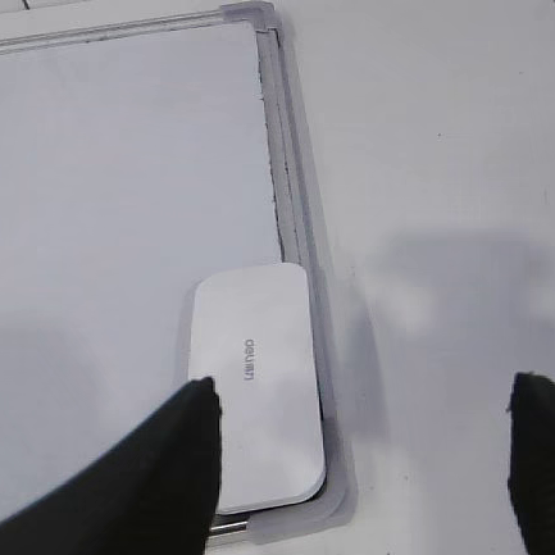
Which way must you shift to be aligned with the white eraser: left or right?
Looks like left.
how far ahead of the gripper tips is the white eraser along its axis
15.3 cm.
